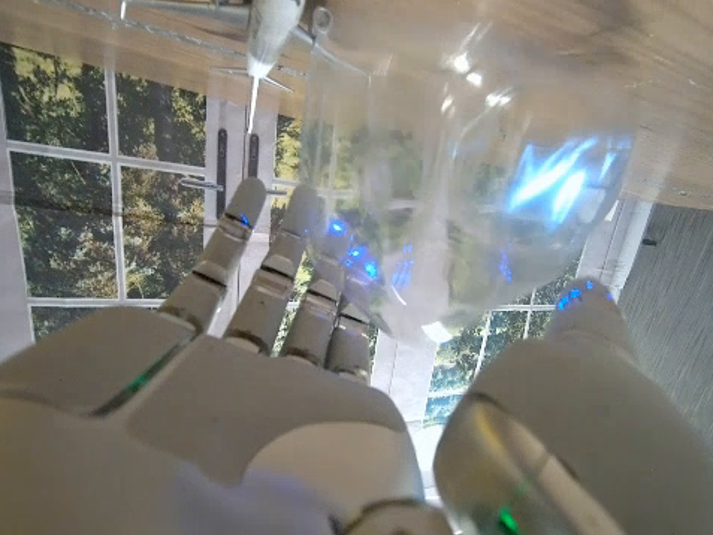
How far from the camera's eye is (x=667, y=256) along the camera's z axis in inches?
60.51

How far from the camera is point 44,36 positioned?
12.39 inches

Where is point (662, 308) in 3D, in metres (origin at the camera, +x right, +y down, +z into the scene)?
(1.378, 0.174, 1.547)

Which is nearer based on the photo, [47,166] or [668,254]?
[47,166]

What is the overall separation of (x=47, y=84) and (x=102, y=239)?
184mm

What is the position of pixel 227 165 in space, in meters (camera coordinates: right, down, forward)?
(-0.195, -0.142, 0.504)

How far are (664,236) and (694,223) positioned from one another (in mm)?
108

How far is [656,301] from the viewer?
1.57m

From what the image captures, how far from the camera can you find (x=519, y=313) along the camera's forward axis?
0.80m

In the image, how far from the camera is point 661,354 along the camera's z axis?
1.55 m

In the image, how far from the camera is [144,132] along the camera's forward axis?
1.504ft

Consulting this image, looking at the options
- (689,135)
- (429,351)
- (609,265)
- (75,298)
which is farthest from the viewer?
(609,265)

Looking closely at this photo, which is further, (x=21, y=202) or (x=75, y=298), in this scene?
(x=75, y=298)

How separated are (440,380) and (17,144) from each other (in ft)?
2.64

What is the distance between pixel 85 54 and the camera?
36.0 centimetres

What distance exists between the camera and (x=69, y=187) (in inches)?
17.43

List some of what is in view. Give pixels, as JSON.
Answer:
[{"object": "clear glass", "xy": [491, 193]}]

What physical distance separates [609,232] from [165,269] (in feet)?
3.05
